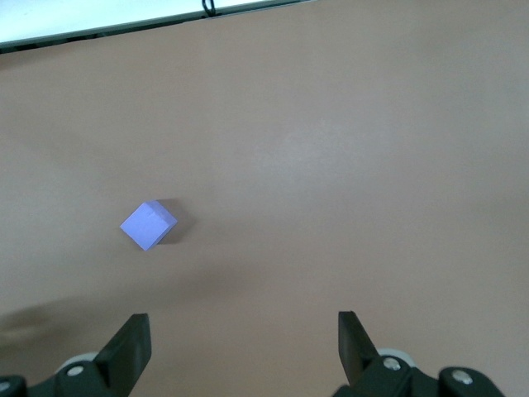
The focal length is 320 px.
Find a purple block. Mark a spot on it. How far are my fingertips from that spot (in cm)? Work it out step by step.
Where the fingertips would meet: pixel (245, 316), depth ≈ 16.4 cm
Purple block: pixel (151, 221), depth ≈ 52.8 cm
Forward = object depth − fingertip depth = 52.8 − 16.4 = 36.4 cm
Right of the fingertips ≈ -17.9 cm
Down from the fingertips ≈ -2.4 cm
Total distance = √(forward² + right² + down²) = √(36.4² + (-17.9)² + (-2.4)²) = 40.6 cm
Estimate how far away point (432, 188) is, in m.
0.602
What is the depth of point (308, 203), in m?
0.596
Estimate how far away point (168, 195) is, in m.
0.586
